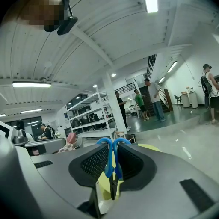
Operator: Tell me whether the surface at (87,82) is closer to the camera than the surface at (165,139). Return a boolean.
Robot: false
Operator: How far from the camera would you say the surface at (141,137) is? A rough figure will do. Write numbers in words.
Robot: one hundred eighty-five centimetres
Operator: Looking at this photo, what's the depth of the surface at (144,136)? A rough figure will do. Write numbers in words.
Robot: one hundred eighty centimetres
Operator: Measure the surface at (87,82) to the surface at (141,137), straight line. A rough figure will do. Write numbers in words.
Robot: two hundred ninety centimetres
Operator: What's the depth of the surface at (101,94) in this frame? A rough figure will do. Write numbers in words.
Robot: two hundred twelve centimetres
Operator: Let me check the distance from the surface at (161,71) to the surface at (165,139). A rough figure will do. Write numbers in words.
Robot: four hundred sixteen centimetres
